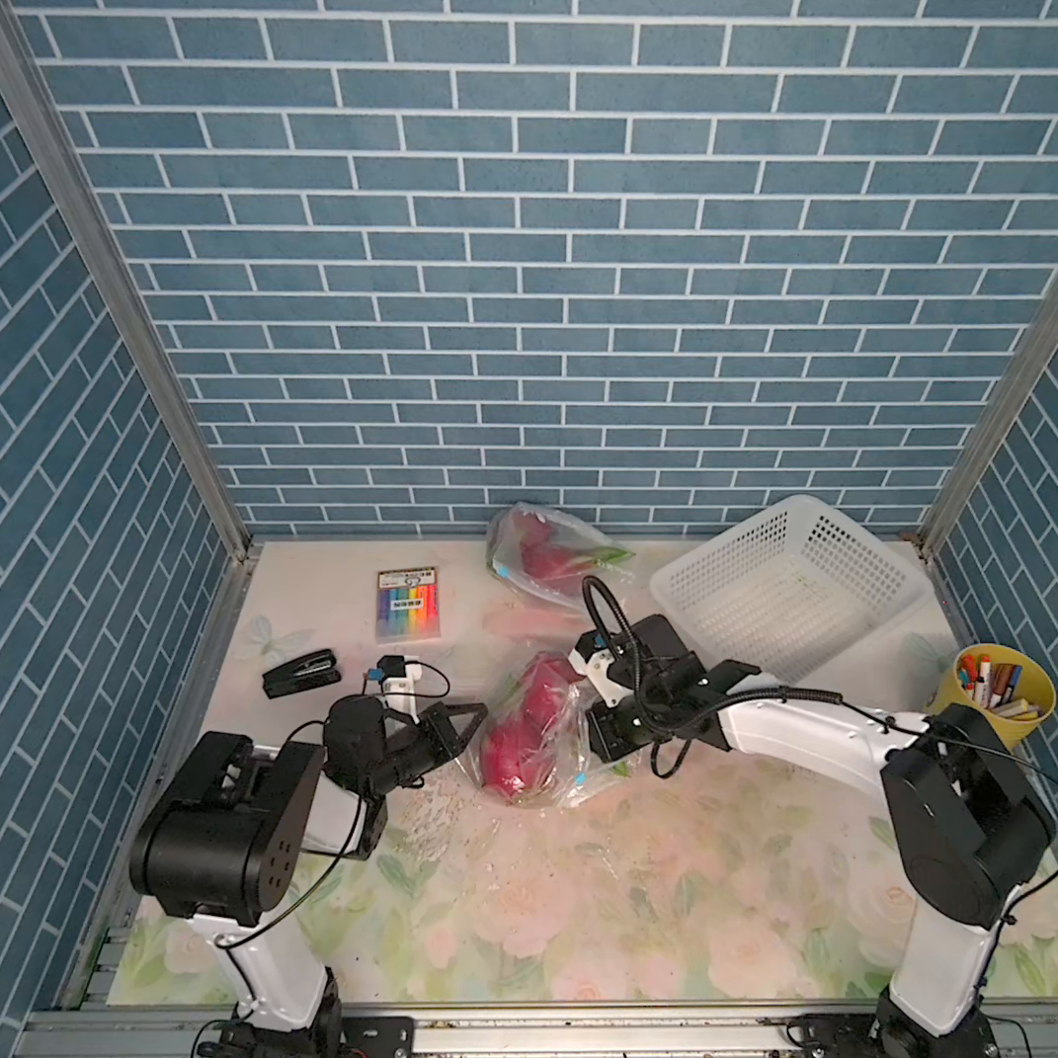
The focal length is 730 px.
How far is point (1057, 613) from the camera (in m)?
0.969
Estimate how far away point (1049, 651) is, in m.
0.983
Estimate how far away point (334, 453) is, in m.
1.133
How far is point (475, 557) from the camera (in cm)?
118.4
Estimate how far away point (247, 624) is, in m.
1.121
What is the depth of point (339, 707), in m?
0.778
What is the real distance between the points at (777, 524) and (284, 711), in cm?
79.4
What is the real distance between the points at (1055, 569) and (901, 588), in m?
0.189
